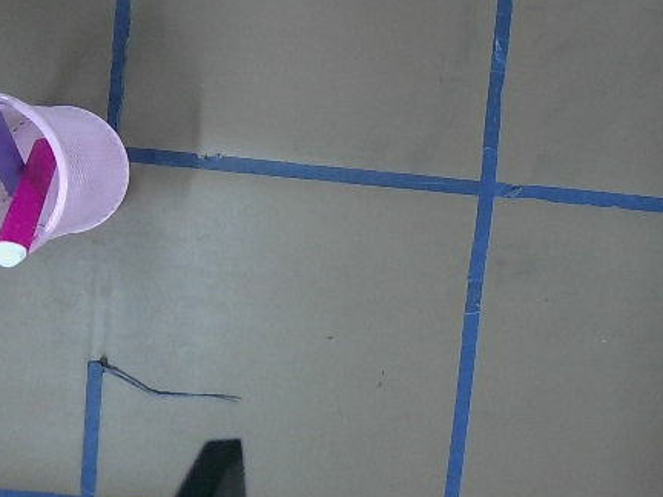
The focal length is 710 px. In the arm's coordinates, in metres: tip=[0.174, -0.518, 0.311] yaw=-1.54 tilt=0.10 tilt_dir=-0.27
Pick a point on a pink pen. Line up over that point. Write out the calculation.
Pink pen: at (17, 233)
Going straight down, the gripper lands at: (410, 272)
Offset right in the image ≈ -0.202 m
Offset up in the image ≈ 0.038 m
Image right, in the arm's axes = (cos(yaw), sin(yaw)) = (cos(-1.54), sin(-1.54)) = (0.031, -1.000)
Image up, in the arm's axes = (-sin(yaw), cos(yaw)) = (1.000, 0.031)
Move = offset right × image right + offset up × image up = -0.202 × (0.031, -1.000) + 0.038 × (1.000, 0.031) = (0.032, 0.203) m
Target = tip + move = (0.174, -0.518) + (0.032, 0.203) = (0.206, -0.315) m
Length of the move = √(0.032² + 0.203²) = 0.206 m
Lined up before the move (within 0.02 m)? 0.206 ≥ 0.02, so no
